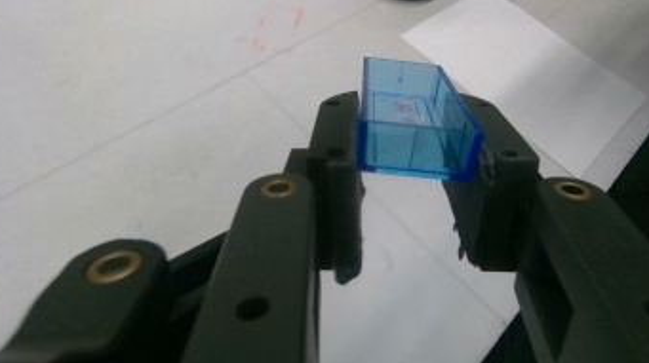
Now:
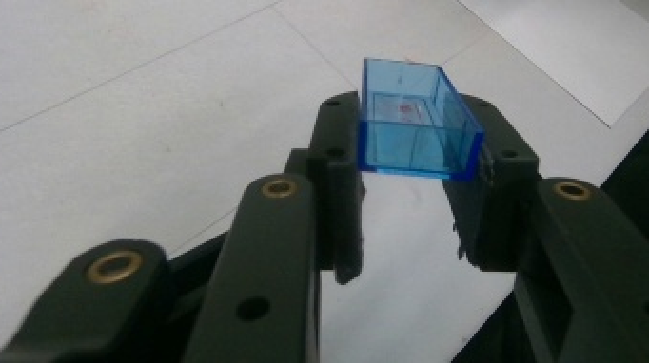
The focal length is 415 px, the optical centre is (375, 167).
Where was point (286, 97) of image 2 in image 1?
[258, 166]
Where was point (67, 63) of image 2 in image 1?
[39, 141]
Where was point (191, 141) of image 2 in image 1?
[162, 216]
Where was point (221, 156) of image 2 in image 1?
[193, 230]
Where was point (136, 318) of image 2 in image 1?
on the gripper
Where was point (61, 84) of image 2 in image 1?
[33, 163]
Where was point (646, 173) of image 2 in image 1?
hidden
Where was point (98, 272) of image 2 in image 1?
on the gripper
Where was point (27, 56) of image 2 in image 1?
out of view
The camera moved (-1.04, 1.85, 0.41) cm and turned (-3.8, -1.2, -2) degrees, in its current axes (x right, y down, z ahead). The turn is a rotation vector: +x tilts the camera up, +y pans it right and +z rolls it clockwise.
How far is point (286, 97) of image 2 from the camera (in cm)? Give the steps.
Match in image 1: (258, 166)
Lens distortion: small
Corrected for the turn = (258, 166) rotated by (3.8, 1.2, 2) degrees = (268, 135)
Shift in y = 135 - 97 = 38 px
Pixels from centre = 135 - 167 = -32 px
Depth = (focal length × move down - pixels from centre × move ahead) / shift = (415 × 1.85 - (-32) × 0.41) / 38 = (767.75 - (-13.12)) / 38 = 780.87 / 38 = 20.5 cm
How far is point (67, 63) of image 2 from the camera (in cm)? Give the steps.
Match in image 1: (39, 141)
Lens distortion: small
Corrected for the turn = (39, 141) rotated by (3.8, 1.2, 2) degrees = (52, 102)
Shift in y = 102 - 63 = 39 px
Pixels from centre = 102 - 167 = -65 px
Depth = (focal length × move down - pixels from centre × move ahead) / shift = (415 × 1.85 - (-65) × 0.41) / 39 = (767.75 - (-26.65)) / 39 = 794.4 / 39 = 20.4 cm
